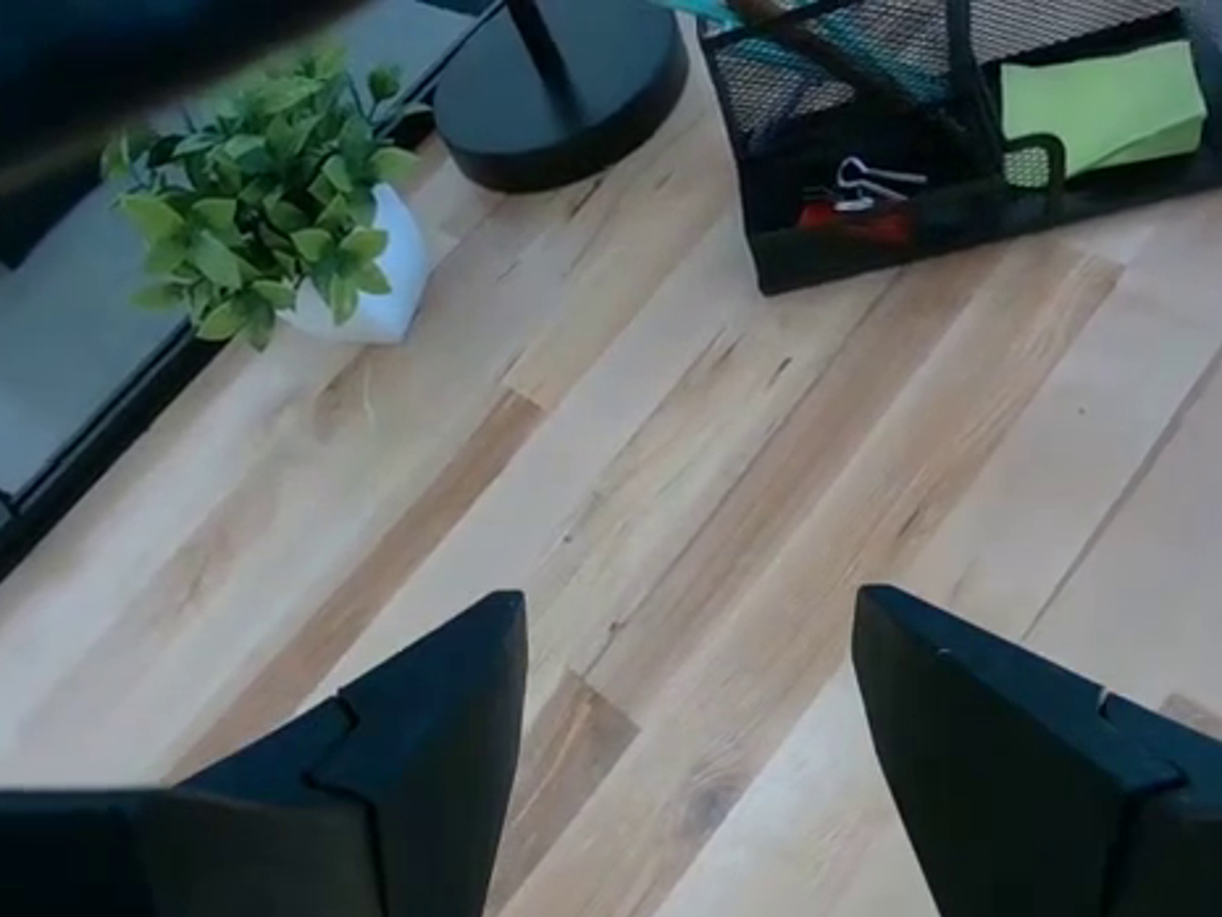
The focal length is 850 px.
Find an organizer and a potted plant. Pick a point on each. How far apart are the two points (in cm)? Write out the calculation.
Organizer: pixel (936, 43), depth ≈ 36.9 cm
Potted plant: pixel (264, 208), depth ≈ 36.3 cm
Difference across the image ≈ 30.1 cm
Depth difference = 36.9 - 36.3 = 0.6 cm
Distance = sqrt(difference across the image^2 + depth difference^2) = sqrt(30.1^2 + 0.6^2) = 30.1 cm
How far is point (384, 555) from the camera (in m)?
0.398
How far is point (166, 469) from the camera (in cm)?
47.9
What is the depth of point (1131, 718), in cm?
7.0
